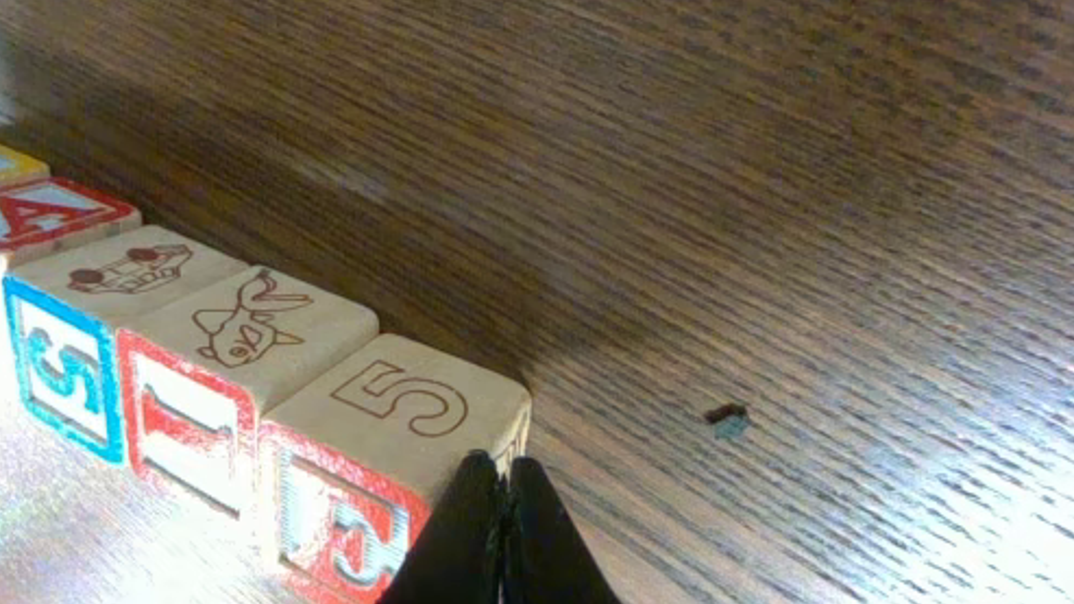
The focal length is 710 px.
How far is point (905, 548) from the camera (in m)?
0.09
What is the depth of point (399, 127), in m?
0.11
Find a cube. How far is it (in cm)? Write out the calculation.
Pixel: (94, 286)
Edges: (35, 415), (153, 227)
Span in pixels = sqrt((153 - 35)**2 + (415 - 227)**2) = 222 px
Real span ~ 4.0 cm
Depth = focal length * real span / span in pixels = 710 * 4.0 / 222 = 12.8 cm
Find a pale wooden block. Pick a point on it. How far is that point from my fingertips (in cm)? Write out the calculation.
Where the fingertips would meet: at (495, 491), depth ~ 9.5 cm
Pale wooden block: at (225, 352), depth ~ 10.9 cm
Ahead = object depth - fingertip depth = 10.9 - 9.5 = 1.4 cm
Right of the fingertips ~ -4.2 cm
Down from the fingertips ~ -1.6 cm
Straight-line distance = sqrt(ahead**2 + right**2 + down**2) = sqrt(1.4**2 + (-4.2)**2 + (-1.6)**2) = 4.7 cm
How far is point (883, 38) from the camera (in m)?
0.08
